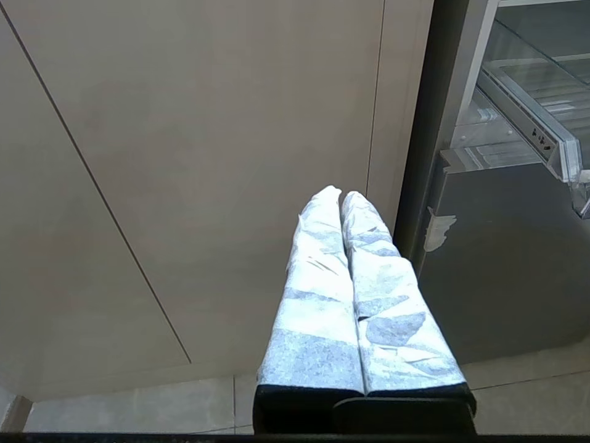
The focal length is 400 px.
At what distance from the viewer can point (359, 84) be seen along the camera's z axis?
615 mm

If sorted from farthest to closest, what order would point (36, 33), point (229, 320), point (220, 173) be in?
point (229, 320)
point (220, 173)
point (36, 33)

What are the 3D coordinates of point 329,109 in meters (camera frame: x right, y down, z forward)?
(0.054, -0.176, 0.637)

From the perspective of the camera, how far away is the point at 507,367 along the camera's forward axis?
1.22m

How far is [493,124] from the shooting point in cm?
67.5

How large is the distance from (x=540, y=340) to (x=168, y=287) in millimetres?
1072

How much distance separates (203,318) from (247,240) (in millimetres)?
310

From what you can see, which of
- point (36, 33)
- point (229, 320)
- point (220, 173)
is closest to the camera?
point (36, 33)

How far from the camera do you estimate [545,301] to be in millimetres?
997

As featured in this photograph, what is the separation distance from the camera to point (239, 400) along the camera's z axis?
1214 millimetres

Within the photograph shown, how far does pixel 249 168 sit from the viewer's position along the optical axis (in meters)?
0.70

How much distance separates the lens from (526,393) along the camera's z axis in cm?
116.0

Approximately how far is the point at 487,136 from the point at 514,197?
0.12 metres

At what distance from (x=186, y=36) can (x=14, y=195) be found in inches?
16.05

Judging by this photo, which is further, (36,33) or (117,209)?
(117,209)

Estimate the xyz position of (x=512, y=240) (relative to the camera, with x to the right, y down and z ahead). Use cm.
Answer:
(43.4, 3.8, 79.1)

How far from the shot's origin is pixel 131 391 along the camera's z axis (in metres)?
1.26

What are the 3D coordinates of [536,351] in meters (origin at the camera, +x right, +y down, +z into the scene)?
(0.761, 0.410, 1.243)

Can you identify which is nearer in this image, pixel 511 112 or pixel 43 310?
pixel 511 112

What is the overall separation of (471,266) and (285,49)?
1.905ft

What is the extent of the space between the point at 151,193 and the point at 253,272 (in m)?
0.30

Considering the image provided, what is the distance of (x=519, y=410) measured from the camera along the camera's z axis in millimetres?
1132

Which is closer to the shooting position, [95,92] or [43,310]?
[95,92]
